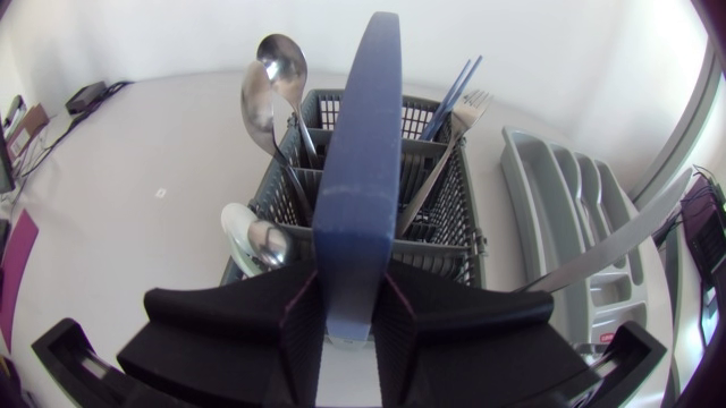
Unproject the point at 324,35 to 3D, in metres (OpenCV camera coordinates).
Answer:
(-0.058, -0.327, 0.471)

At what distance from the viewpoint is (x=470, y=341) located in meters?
0.04

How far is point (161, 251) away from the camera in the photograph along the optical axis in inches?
9.80

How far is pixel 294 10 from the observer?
0.43m

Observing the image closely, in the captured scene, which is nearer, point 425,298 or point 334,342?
point 425,298

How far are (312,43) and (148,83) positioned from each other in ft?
1.79

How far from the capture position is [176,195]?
0.997 feet

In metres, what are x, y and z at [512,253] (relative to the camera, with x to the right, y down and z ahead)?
(0.199, 0.078, 0.271)

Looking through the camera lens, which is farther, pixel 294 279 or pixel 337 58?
pixel 337 58

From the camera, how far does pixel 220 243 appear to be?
0.27 meters

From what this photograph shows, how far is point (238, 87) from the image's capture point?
489mm

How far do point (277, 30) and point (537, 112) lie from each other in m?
0.65

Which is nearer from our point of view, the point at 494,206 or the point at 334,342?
the point at 334,342

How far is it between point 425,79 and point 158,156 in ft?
1.82

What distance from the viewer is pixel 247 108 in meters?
0.16

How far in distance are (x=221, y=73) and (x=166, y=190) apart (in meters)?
0.39

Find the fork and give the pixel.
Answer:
[473,108]

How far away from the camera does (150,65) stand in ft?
1.75
